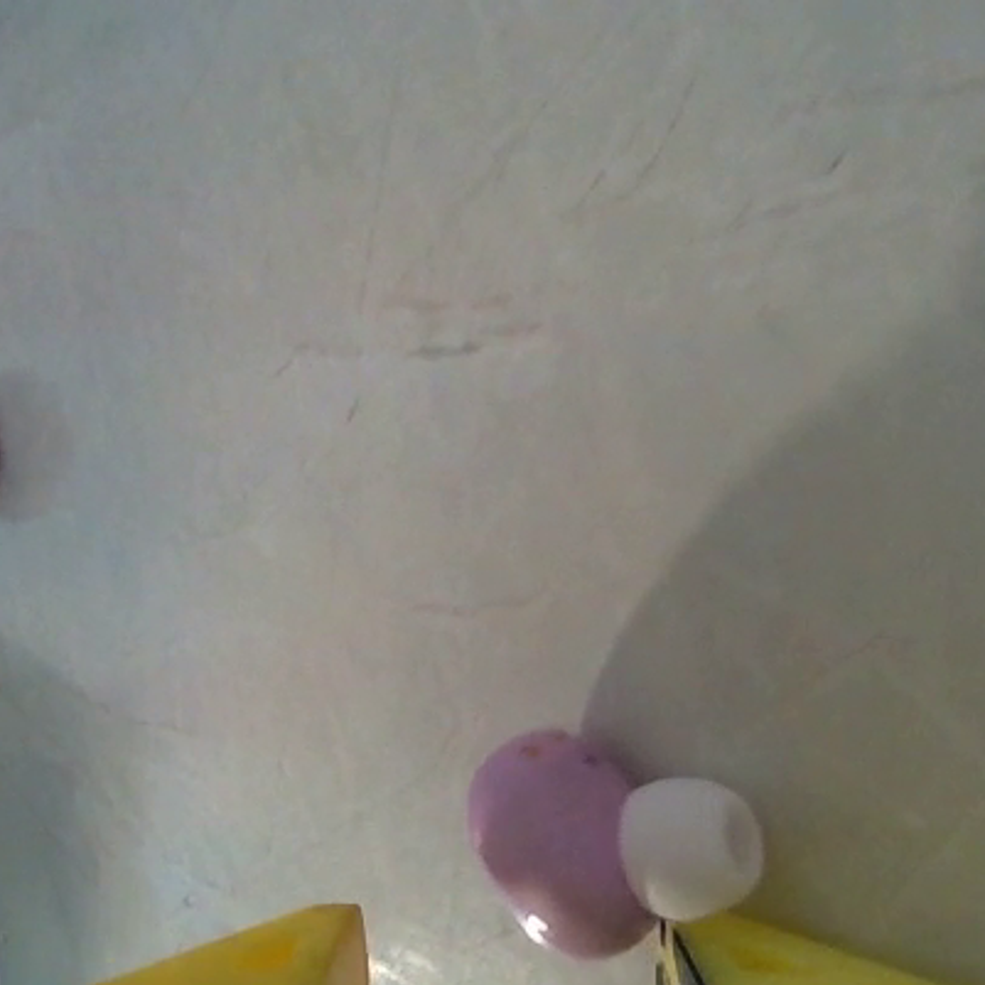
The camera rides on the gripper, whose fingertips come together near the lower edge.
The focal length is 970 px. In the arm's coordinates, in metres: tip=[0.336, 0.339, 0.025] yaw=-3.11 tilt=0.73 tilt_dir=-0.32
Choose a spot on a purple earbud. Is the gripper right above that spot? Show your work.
Purple earbud: at (546, 843)
Where the gripper would land: (512, 957)
Gap right in the image ≈ 0.004 m
Gap up in the image ≈ 0.014 m
Image right, in the arm's axes = (cos(yaw), sin(yaw)) = (cos(-3.11), sin(-3.11)) = (-1.000, -0.032)
Image up, in the arm's axes = (-sin(yaw), cos(yaw)) = (0.032, -1.000)
Move = gap right × image right + gap up × image up = 0.004 × (-1.000, -0.032) + 0.014 × (0.032, -1.000) = (-0.004, -0.014) m
Target = tip + move = (0.336, 0.339) + (-0.004, -0.014) = (0.332, 0.325) m
Length of the move = √((-0.004)² + (-0.014)²) = 0.015 m
Lined up (within 0.02 m)? 0.015 < 0.02, so yes
